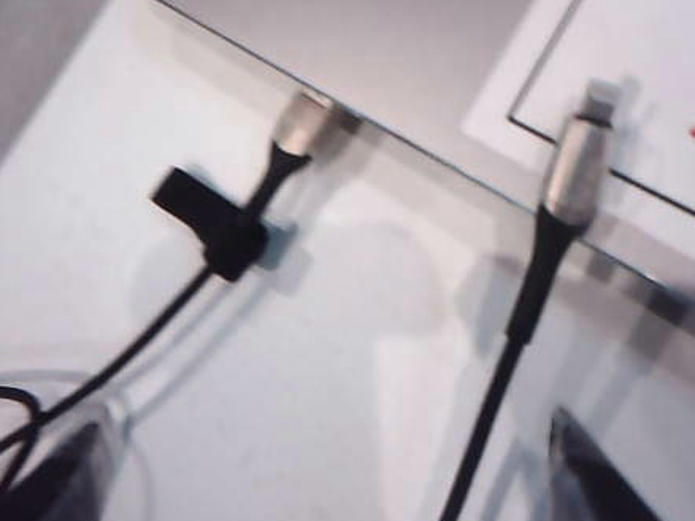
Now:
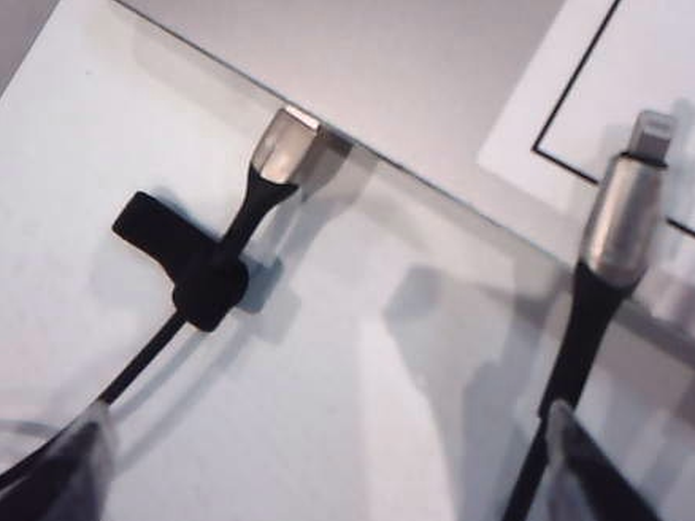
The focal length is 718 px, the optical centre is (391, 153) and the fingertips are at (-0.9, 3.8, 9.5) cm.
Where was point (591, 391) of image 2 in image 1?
[554, 324]
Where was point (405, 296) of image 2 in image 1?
[402, 251]
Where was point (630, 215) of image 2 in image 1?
[581, 165]
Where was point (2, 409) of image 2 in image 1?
[48, 359]
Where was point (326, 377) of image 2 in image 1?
[333, 322]
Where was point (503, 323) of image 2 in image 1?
[485, 273]
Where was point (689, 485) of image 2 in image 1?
[637, 401]
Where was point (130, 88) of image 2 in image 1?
[168, 78]
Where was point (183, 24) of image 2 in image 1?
[217, 21]
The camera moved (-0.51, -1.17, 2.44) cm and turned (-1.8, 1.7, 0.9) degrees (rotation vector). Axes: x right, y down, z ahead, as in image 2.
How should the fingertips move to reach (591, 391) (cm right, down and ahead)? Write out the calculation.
Match in image 1: (554, 324)
Lens distortion: small
With the camera's turn undone = (554, 324) rotated by (1.8, -1.7, -0.9) degrees = (533, 297)
Shift in y = 297 - 391 = -94 px
Pixels from centre = 297 - 153 = 144 px
Depth = (focal length · move down - pixels from centre · move ahead) / shift = (718 · (-1.17) - 144 · 2.44) / (-94) = (-840.06 - 351.36) / (-94) = -1191.42 / (-94) = 12.7 cm
Right of the camera = (x - centre x) · depth / focal length = (591 - 391) · 12.7 / 718 = 3.5 cm
Down from the camera = (y - centre y) · depth / focal length = (391 - 153) · 12.7 / 718 = 4.2 cm
From the fingertips = (right, down, depth) - fingertips = (3.5, 4.2, 12.7) - (-0.9, 3.8, 9.5) = (4.4, 0.4, 3.2) cm
Would closing now pinch that exact spot? no
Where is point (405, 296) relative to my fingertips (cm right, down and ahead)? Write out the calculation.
Match in image 1: (402, 251)
Lens distortion: small
With the camera's turn undone = (402, 251) rotated by (1.8, -1.7, -0.9) degrees = (382, 228)
Shift in y = 228 - 296 = -68 px
Pixels from centre = 228 - 153 = 75 px
Depth = (focal length · move down - pixels from centre · move ahead) / shift = (718 · (-1.17) - 75 · 2.44) / (-68) = (-840.06 - 183) / (-68) = -1023.06 / (-68) = 15.0 cm
Right of the camera = (x - centre x) · depth / focal length = (405 - 391) · 15.0 / 718 = 0.3 cm
Down from the camera = (y - centre y) · depth / focal length = (296 - 153) · 15.0 / 718 = 3.0 cm
From the fingertips = (right, down, depth) - fingertips = (0.3, 3.0, 15.0) - (-0.9, 3.8, 9.5) = (1.2, -0.8, 5.5) cm
Would closing now pinch that exact spot? no
